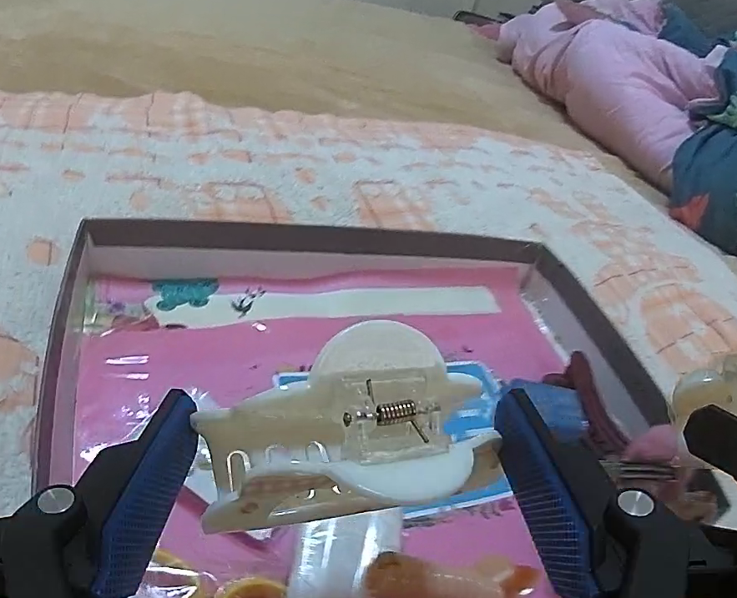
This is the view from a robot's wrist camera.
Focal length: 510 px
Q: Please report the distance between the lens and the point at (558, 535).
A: 7.8 cm
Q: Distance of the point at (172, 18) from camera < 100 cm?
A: Yes
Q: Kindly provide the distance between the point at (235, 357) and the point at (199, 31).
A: 68.0 cm
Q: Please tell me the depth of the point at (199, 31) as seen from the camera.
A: 70.9 cm
